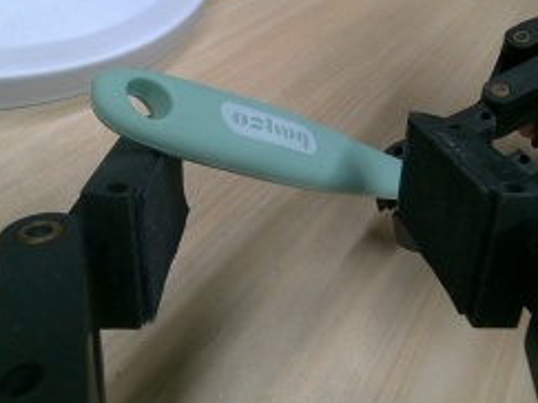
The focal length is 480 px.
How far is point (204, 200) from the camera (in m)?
0.14
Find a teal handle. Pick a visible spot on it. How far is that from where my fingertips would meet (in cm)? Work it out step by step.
Where the fingertips would meet: pixel (304, 182), depth ≈ 11.4 cm
Teal handle: pixel (202, 122), depth ≈ 8.7 cm
Forward = object depth − fingertip depth = 8.7 − 11.4 = -2.7 cm
Right of the fingertips ≈ -2.1 cm
Down from the fingertips ≈ -1.3 cm
Distance = √(forward² + right² + down²) = √((-2.7)² + (-2.1)² + (-1.3)²) = 3.7 cm
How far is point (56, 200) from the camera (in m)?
0.12
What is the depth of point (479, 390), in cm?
14.6
